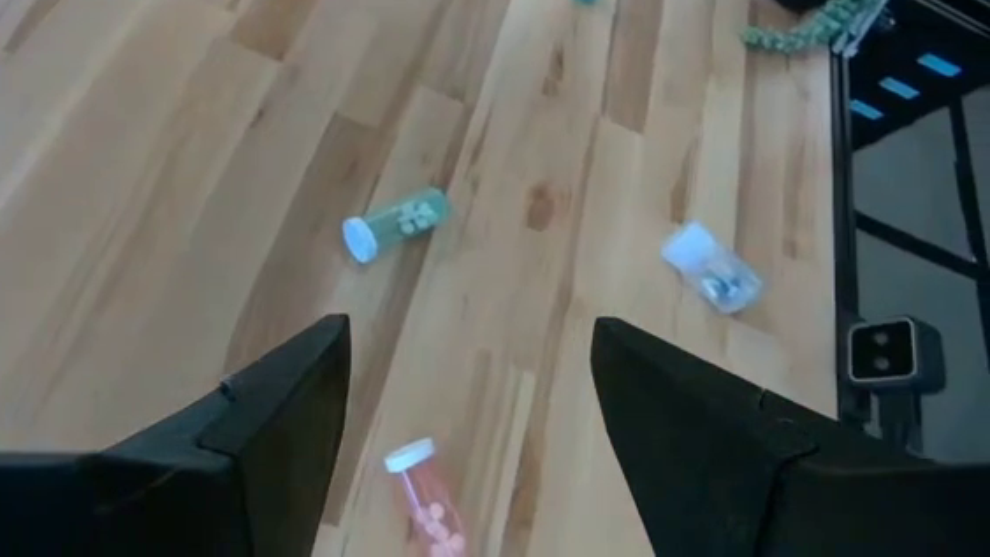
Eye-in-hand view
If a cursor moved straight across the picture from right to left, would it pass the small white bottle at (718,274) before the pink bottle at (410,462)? yes
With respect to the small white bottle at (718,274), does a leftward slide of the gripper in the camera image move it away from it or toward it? away from it
